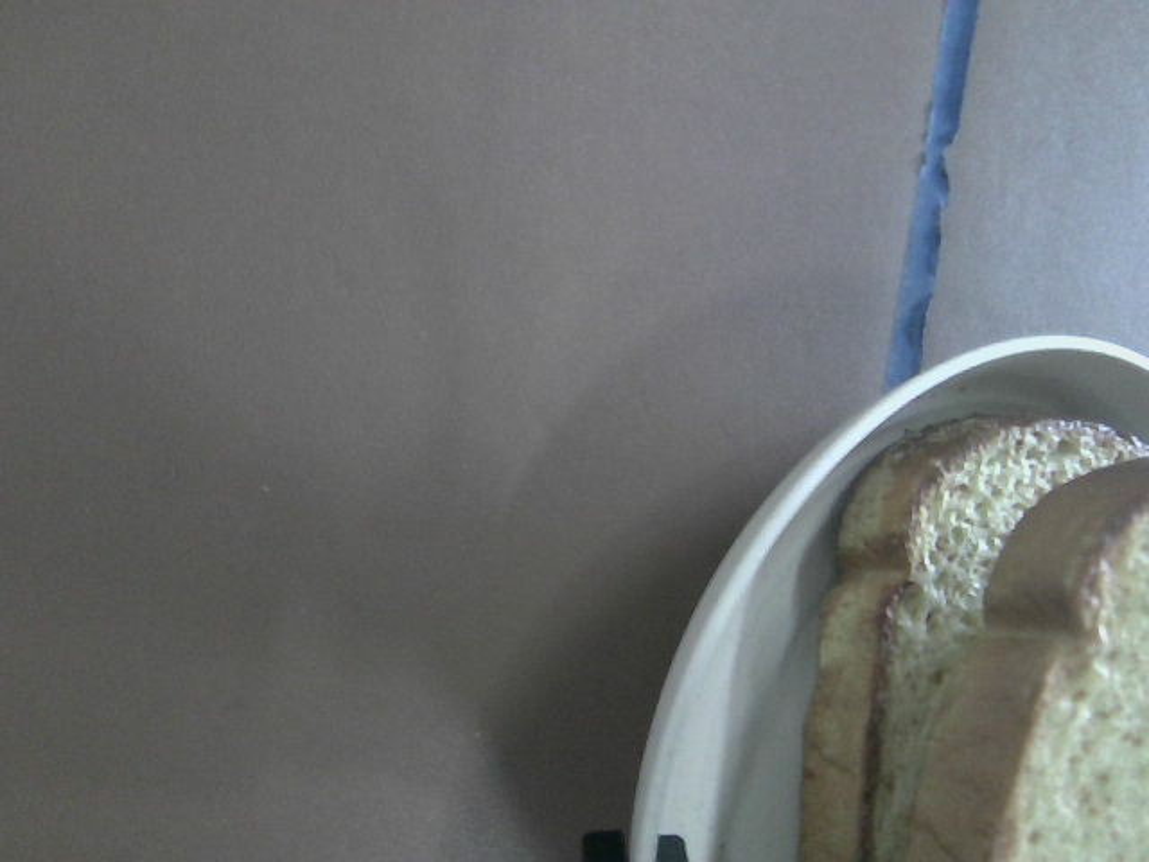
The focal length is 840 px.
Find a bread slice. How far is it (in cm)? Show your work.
Position in the image: (930, 512)
Edges: (802, 792), (1032, 421)
Apparent size = sqrt((1032 - 802)**2 + (792 - 421)**2) = 437 px
Real size ~ 8.9 cm
Depth = focal length * real size / apparent size = 840 * 8.9 / 437 = 17.1 cm
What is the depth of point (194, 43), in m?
0.155
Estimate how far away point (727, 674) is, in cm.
16.7
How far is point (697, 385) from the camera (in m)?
0.187
